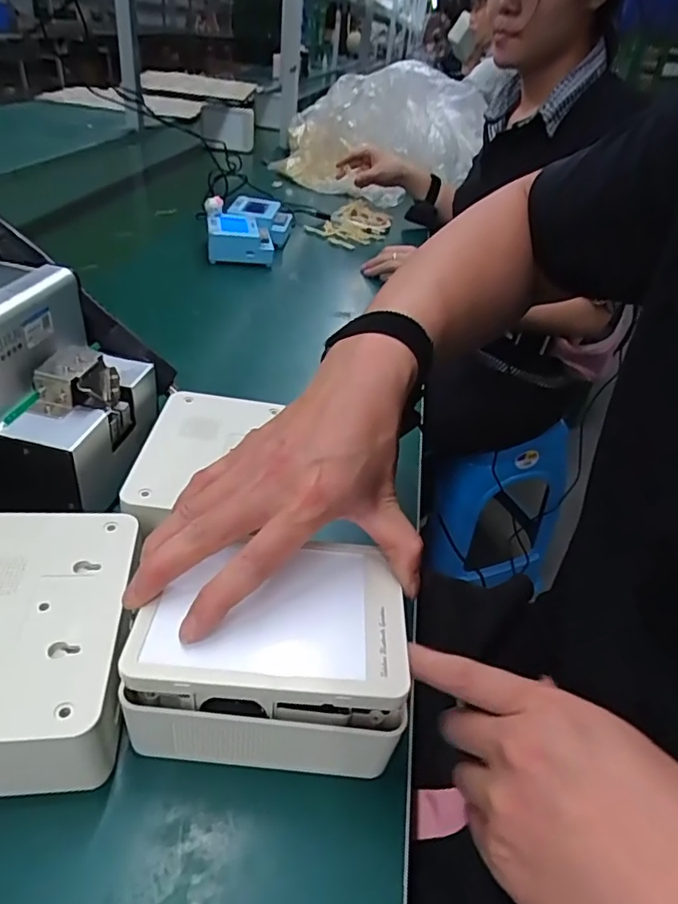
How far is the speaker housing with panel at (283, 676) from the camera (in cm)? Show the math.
Edges: (118, 663), (407, 663)
Actual size ~ 16.0 cm
Size in the image = 407 - 118 = 289 px
Focal length ~ 570 px
Depth = focal length * actual size / size in the image = 570 * 16.0 / 289 = 31.6 cm
